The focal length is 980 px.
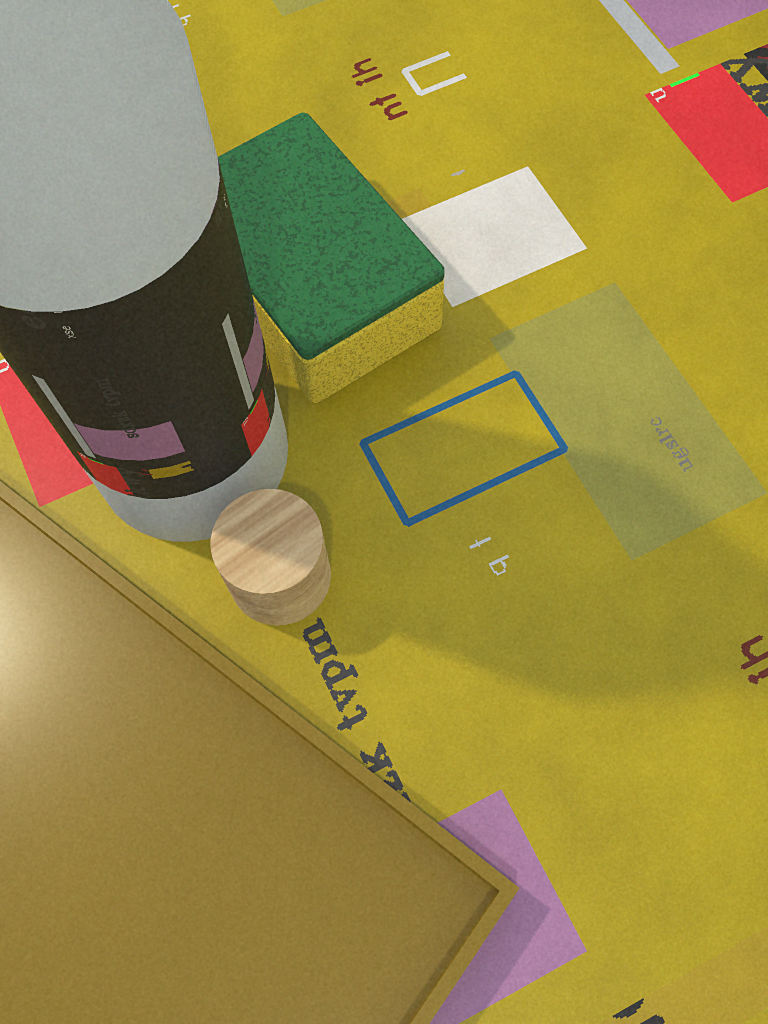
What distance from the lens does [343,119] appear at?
1.488ft

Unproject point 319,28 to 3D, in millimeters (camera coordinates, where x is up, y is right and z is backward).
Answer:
(235, -31, -477)

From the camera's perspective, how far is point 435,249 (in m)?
0.423

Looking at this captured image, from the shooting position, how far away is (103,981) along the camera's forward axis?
31.0cm

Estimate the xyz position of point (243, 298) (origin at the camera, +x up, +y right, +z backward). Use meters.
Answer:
(0.062, -0.041, -0.285)

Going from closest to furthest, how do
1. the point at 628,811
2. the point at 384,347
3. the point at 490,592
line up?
the point at 628,811
the point at 490,592
the point at 384,347

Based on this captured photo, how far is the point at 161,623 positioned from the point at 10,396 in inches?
4.97

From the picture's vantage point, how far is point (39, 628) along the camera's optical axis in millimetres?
357

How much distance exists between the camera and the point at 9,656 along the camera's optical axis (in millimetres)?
353

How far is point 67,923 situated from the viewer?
12.50 inches

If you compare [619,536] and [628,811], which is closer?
[628,811]

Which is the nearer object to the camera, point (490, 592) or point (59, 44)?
point (59, 44)

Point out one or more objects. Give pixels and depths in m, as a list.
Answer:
- cylinder [272, 556]: 0.330 m

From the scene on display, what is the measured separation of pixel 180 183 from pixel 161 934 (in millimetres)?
231

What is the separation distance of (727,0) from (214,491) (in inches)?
14.09

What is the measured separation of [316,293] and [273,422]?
0.055 m

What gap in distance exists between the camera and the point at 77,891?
0.321 meters

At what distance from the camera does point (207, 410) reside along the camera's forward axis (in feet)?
0.975
